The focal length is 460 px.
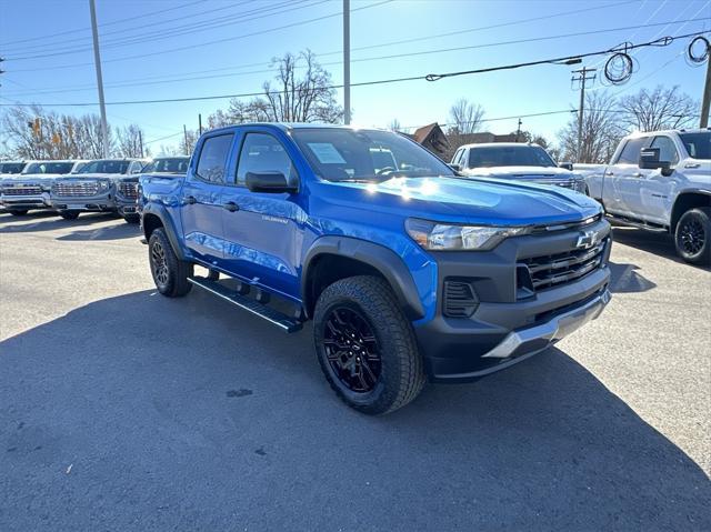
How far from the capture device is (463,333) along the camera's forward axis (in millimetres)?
2410

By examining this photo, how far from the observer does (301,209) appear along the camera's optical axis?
10.7 feet

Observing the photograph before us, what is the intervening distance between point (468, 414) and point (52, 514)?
2322mm

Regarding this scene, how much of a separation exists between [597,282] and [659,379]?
41.2 inches

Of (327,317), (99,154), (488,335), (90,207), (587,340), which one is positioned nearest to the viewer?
(488,335)

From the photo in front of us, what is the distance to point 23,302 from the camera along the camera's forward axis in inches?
222

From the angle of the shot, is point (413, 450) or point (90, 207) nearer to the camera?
point (413, 450)

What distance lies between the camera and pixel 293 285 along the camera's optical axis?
348 cm

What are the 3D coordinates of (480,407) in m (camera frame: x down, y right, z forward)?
(0.95, 0.84, 3.11)

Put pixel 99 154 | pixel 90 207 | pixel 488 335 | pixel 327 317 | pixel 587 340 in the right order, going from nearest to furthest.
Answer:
pixel 488 335
pixel 327 317
pixel 587 340
pixel 90 207
pixel 99 154

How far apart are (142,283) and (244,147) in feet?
11.1

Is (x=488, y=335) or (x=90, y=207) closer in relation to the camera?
(x=488, y=335)

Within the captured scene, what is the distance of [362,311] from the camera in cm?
279

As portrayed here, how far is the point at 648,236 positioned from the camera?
984cm

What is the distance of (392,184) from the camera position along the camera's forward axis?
316 cm

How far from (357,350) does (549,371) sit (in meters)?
1.61

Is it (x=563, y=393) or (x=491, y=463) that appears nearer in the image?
(x=491, y=463)

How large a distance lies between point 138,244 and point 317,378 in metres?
7.61

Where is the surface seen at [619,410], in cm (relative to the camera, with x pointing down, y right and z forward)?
(94, 171, 301)

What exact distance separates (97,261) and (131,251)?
3.12 ft

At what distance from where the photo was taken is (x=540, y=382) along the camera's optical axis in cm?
340

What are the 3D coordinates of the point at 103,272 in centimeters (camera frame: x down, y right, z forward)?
(10, -392, 722)

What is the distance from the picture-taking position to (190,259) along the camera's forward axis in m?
5.16
